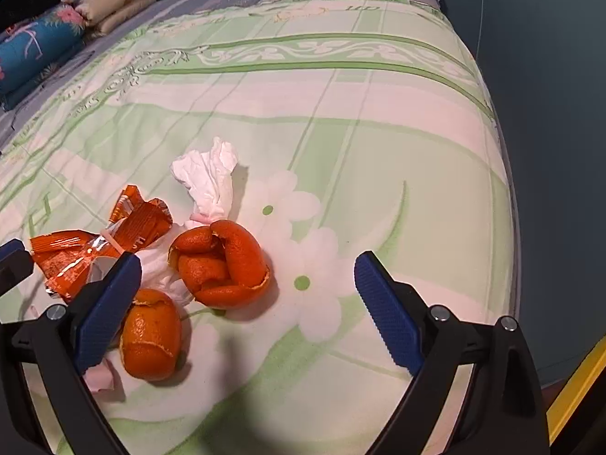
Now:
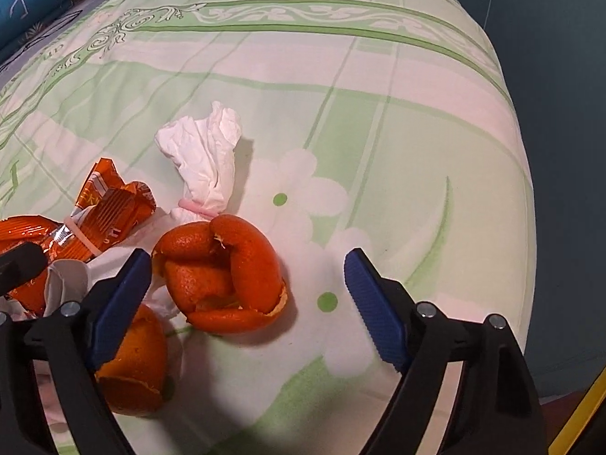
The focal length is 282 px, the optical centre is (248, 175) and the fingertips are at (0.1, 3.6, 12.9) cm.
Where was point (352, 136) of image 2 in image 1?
[326, 156]
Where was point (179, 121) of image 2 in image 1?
[188, 154]
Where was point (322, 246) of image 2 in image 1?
[298, 242]
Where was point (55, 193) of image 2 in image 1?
[87, 217]
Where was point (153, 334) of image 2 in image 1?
[170, 314]
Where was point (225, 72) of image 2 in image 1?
[226, 110]
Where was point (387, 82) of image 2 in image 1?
[358, 107]
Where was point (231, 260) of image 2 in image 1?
[225, 249]
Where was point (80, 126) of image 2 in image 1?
[105, 161]
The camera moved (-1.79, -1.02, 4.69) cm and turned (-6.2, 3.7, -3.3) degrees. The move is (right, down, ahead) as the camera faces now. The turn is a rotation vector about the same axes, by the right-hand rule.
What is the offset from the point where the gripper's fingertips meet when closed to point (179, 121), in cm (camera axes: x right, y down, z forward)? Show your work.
Same point in image 1: (188, 154)
Lens distortion: small
With the camera's turn undone = (188, 154) rotated by (6.2, -3.7, 3.3) degrees = (170, 118)
Shift in x = 170 - 179 = -9 px, too small to triangulate
Depth ≈ 18.1 cm
Right of the camera ≈ -4.5 cm
Down from the camera ≈ -3.6 cm
Offset = (right, down, depth) - fingertips = (-4.5, -3.6, 18.1) - (0.1, 3.6, 12.9) = (-4.6, -7.2, 5.2) cm
Between the fingers? no
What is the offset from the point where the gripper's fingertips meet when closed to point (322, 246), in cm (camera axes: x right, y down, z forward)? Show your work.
Same point in image 1: (298, 242)
Lens distortion: small
With the camera's turn undone = (298, 242) rotated by (6.2, -3.7, 3.3) degrees = (276, 212)
Shift in x = 276 - 322 = -46 px
Pixels from centre = 276 - 248 = 28 px
Depth = (focal length × move right - pixels from centre × move ahead) / shift = (282 × (-1.79) - 28 × 4.69) / (-46) = (-504.78 - 131.32) / (-46) = -636.1 / (-46) = 13.8 cm
Right of the camera ≈ 3.8 cm
Down from the camera ≈ 3.6 cm
Offset = (right, down, depth) - fingertips = (3.8, 3.6, 13.8) - (0.1, 3.6, 12.9) = (3.7, 0.0, 0.9) cm
Between the fingers? maybe
